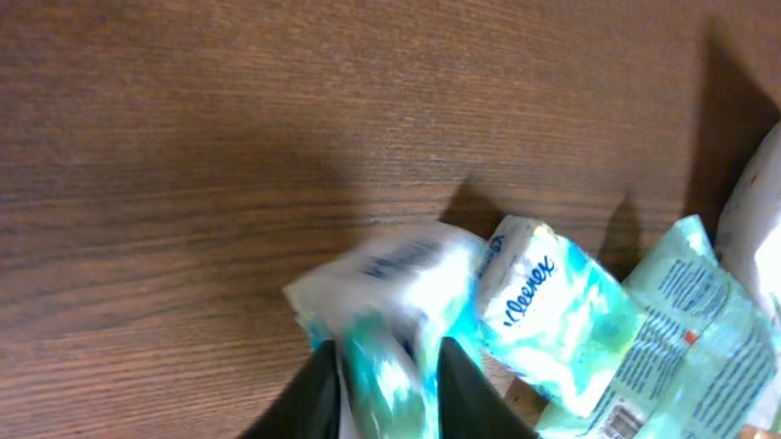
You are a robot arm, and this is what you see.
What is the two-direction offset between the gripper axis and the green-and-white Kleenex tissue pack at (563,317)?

right by 6.6 centimeters / down by 2.8 centimeters

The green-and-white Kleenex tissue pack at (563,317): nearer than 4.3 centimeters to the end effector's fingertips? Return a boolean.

false

